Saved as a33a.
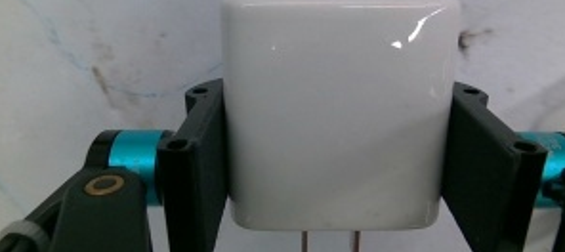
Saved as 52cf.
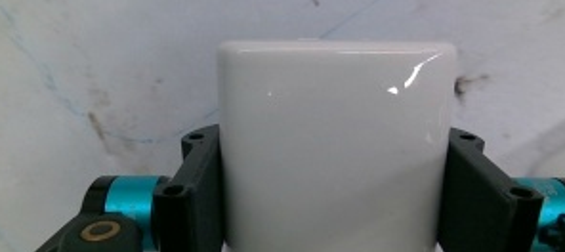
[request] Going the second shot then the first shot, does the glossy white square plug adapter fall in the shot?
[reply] no
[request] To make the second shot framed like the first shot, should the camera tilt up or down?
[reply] down
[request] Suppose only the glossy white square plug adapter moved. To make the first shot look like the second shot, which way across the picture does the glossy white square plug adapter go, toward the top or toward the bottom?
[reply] toward the bottom
